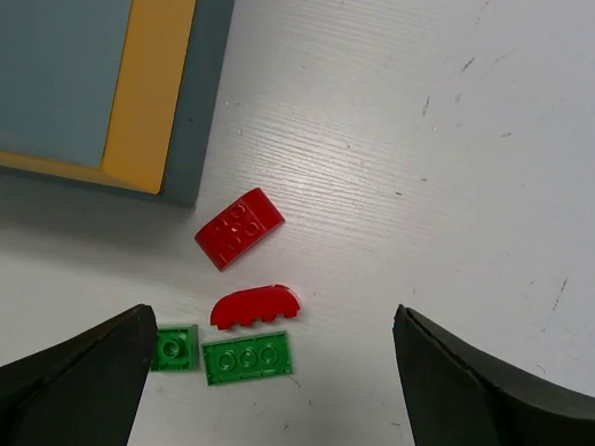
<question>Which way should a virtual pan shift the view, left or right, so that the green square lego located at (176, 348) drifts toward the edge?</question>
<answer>Right</answer>
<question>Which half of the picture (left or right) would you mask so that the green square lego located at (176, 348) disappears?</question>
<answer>Left</answer>
